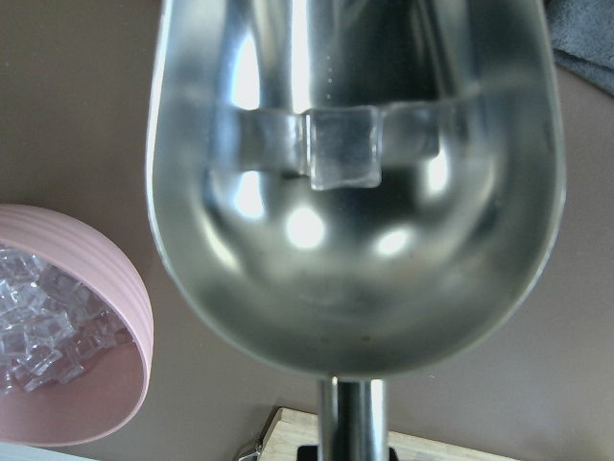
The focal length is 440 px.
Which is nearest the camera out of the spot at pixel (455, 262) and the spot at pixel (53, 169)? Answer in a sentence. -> I'd say the spot at pixel (455, 262).
